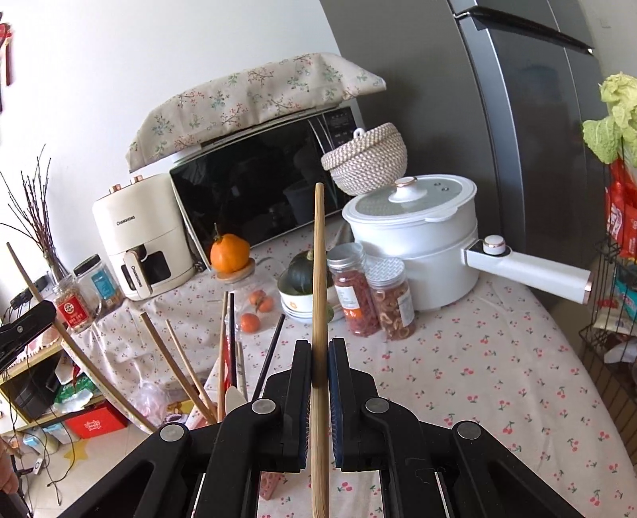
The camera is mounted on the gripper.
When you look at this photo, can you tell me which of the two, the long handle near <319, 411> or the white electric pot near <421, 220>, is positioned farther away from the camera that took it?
the white electric pot
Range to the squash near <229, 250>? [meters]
0.537 m
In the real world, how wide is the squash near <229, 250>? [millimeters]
76 mm
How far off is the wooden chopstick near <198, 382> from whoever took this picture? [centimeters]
30.2 cm
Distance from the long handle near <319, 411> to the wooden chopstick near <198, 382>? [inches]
9.8 in
